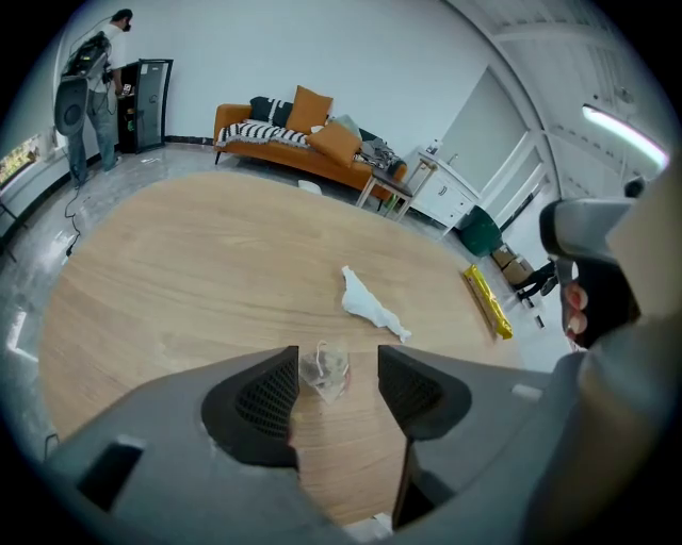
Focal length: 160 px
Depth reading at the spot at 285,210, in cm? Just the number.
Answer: 26.6
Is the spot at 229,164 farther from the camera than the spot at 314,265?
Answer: Yes.
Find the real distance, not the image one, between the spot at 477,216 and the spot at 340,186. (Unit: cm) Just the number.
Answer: 231.5
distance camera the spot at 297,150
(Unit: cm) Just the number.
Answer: 109.9
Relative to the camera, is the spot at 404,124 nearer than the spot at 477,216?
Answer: Yes.
